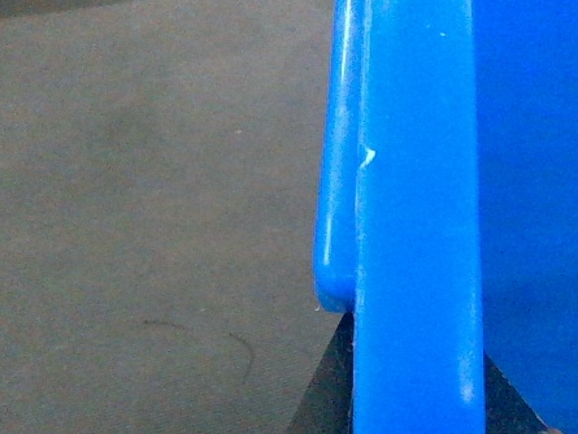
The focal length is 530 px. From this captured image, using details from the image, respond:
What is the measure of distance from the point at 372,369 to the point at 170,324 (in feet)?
1.234

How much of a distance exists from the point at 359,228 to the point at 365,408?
0.078ft

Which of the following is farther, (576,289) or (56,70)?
(56,70)

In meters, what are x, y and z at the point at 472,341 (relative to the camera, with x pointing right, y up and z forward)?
(0.022, -0.015, 0.062)

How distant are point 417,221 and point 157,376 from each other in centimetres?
35.7

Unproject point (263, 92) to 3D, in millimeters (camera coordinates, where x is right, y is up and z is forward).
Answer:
(-29, 147, 620)

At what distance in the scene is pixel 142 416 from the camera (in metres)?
0.370

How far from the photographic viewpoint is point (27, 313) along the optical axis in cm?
44.8

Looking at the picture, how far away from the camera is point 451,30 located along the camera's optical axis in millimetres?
72

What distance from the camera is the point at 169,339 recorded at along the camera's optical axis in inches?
16.16

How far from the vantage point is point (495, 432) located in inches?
2.57

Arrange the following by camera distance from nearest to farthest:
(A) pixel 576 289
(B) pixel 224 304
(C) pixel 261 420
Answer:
1. (A) pixel 576 289
2. (C) pixel 261 420
3. (B) pixel 224 304

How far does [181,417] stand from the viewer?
1.203ft

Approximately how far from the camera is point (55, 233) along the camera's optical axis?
52.0 cm

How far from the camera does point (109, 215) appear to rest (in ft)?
1.652

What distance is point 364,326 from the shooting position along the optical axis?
0.065 m

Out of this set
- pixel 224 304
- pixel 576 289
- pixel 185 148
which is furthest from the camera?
pixel 185 148

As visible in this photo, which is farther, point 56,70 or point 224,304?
point 56,70

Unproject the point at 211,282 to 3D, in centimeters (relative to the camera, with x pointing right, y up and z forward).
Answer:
(-6.4, -5.5, 44.8)

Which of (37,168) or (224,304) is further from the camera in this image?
(37,168)

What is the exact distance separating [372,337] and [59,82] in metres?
0.738

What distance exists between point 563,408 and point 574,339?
2.8 cm

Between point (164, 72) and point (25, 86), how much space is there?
185mm
